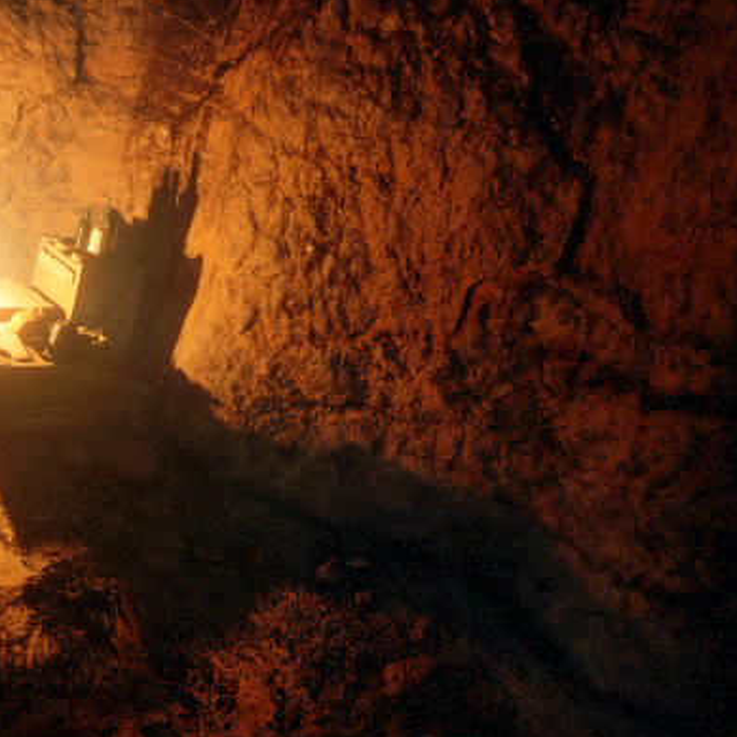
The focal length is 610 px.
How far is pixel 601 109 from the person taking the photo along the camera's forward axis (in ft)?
10.6

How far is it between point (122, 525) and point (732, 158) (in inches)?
141

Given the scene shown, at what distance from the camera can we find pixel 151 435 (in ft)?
14.4

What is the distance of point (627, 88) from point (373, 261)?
5.47 feet

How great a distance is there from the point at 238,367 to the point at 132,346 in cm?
173

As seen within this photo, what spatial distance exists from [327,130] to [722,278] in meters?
2.40

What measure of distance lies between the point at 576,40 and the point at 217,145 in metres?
2.77

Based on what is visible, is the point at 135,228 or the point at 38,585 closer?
the point at 38,585

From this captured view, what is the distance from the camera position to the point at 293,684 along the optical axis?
312 centimetres

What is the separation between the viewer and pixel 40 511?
124 inches

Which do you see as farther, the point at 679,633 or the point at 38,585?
the point at 679,633

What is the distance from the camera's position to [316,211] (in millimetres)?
4066

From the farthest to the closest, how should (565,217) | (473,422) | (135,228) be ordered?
(135,228) → (473,422) → (565,217)

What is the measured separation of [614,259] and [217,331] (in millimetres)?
2644

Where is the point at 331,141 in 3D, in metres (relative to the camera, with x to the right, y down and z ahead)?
(-0.25, -1.49, 3.94)

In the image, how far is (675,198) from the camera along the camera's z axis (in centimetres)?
311

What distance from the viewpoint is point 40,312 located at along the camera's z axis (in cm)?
412

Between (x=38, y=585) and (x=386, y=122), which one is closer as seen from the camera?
(x=38, y=585)

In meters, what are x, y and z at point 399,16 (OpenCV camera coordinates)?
(0.17, -2.03, 3.48)

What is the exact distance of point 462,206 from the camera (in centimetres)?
364

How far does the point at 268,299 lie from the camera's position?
4317 millimetres

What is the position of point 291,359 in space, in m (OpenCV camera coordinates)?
(-0.56, -0.07, 4.29)

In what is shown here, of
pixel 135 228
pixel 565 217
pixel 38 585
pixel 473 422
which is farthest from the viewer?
pixel 135 228
